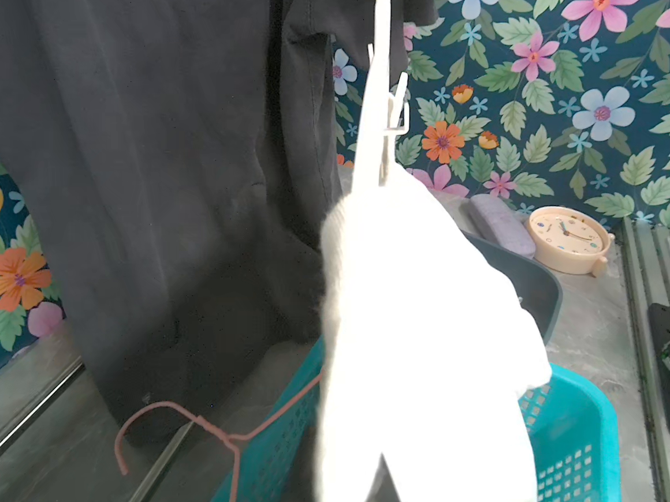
Query: How far into the scene is the surface at [655, 128], counting from the camera in meters?
Result: 0.620 m
Query: How far into the scene is the surface at [12, 493], counting from the camera in meters?
Result: 0.392 m
Query: How far into the scene is the surface at [242, 293], counting from the camera in meters?
Result: 0.474 m
Query: How far into the scene is the surface at [88, 296], counting from the camera in meters?
Result: 0.380 m
Query: How far into the scene is the surface at [428, 17], counting from the camera in meters?
Result: 0.332 m
Query: How far into the scene is the surface at [209, 247], counting from the camera in meters?
Result: 0.430 m
Query: Tell me how far it is between the surface at [242, 293] and the surface at [209, 247]. Use meters.
Result: 0.073 m
